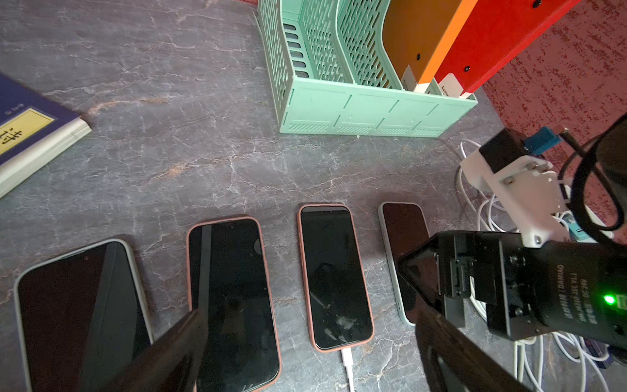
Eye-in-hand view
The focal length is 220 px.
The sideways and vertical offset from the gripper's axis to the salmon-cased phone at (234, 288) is 7.6 centimeters left and 8.9 centimeters down.
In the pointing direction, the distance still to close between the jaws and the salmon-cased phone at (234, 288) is 9.3 centimeters.
